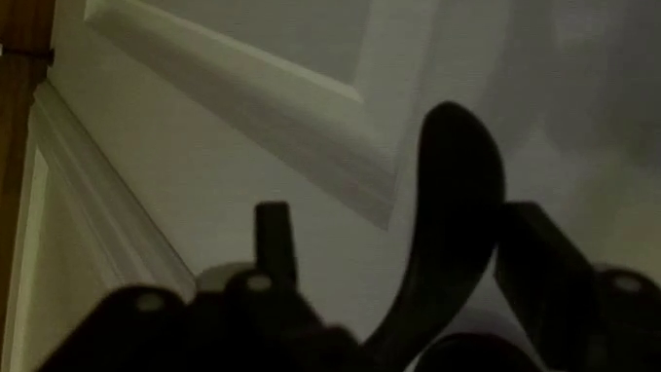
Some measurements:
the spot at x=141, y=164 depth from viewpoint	22.9 inches
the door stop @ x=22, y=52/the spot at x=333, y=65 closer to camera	the spot at x=333, y=65
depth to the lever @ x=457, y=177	6.5 inches
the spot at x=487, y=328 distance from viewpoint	9.4 inches
